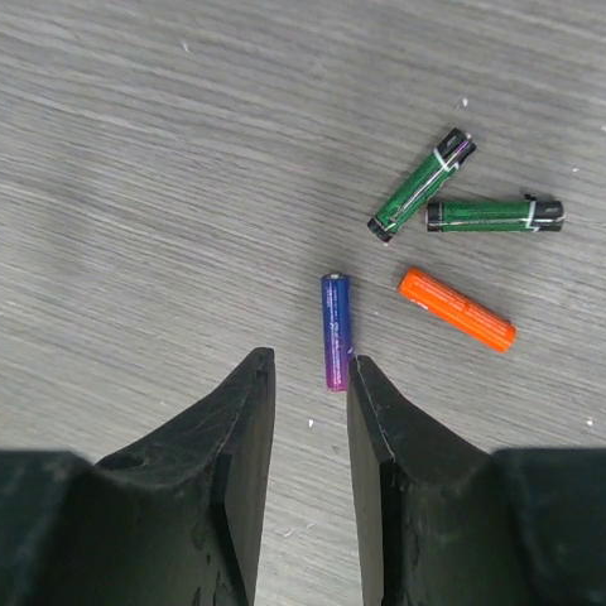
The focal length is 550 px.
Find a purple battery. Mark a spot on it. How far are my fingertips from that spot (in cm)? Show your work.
Where the fingertips would meet: pixel (308, 366), depth ≈ 14.9 cm
Purple battery: pixel (335, 331), depth ≈ 19.9 cm
Forward = object depth − fingertip depth = 19.9 − 14.9 = 5.0 cm
Right of the fingertips ≈ 0.9 cm
Down from the fingertips ≈ -0.7 cm
Total distance = √(forward² + right² + down²) = √(5.0² + 0.9² + (-0.7)²) = 5.1 cm
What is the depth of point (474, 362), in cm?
20.0
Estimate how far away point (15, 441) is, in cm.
25.1
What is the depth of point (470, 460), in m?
0.08
